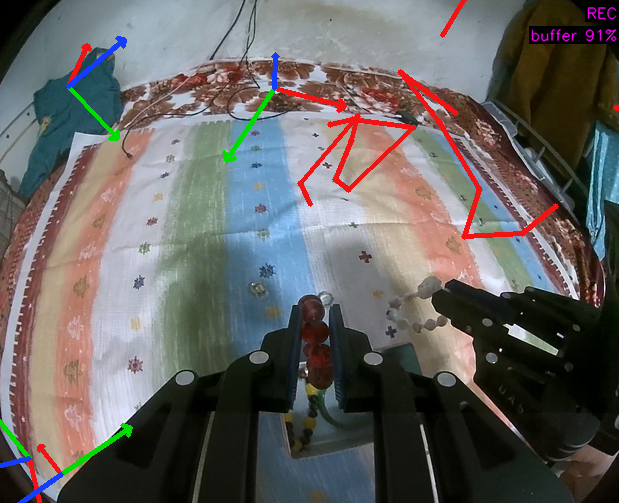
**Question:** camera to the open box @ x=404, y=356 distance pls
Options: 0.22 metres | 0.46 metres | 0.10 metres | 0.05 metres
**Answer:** 0.22 metres

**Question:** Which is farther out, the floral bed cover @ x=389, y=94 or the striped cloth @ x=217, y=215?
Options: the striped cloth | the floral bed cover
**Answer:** the floral bed cover

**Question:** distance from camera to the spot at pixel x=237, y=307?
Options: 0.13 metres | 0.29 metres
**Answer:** 0.29 metres

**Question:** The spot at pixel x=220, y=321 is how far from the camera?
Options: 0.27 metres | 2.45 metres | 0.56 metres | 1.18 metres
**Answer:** 0.27 metres

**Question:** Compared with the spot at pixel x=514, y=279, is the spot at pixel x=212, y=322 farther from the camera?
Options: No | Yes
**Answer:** No

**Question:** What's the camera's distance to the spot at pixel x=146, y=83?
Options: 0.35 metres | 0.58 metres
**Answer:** 0.58 metres

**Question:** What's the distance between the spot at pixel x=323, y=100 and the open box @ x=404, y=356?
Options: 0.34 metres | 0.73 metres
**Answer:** 0.73 metres

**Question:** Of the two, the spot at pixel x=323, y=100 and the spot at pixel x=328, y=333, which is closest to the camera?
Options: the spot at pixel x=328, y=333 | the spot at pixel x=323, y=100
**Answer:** the spot at pixel x=328, y=333

